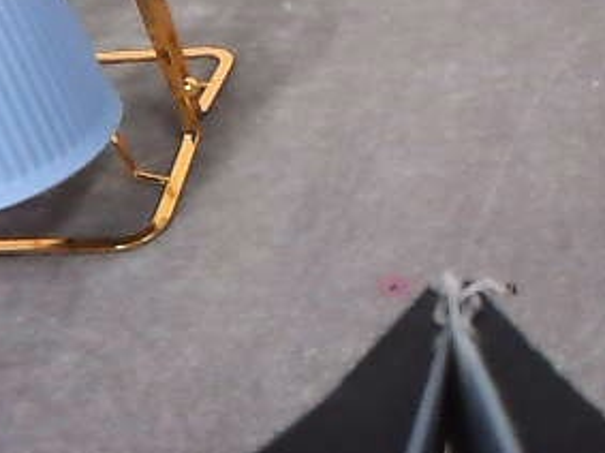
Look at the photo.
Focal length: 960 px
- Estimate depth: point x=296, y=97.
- 391 millimetres
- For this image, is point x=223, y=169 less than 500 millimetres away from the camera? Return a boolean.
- true
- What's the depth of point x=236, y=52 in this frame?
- 428 millimetres
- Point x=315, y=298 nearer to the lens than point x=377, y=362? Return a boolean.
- false
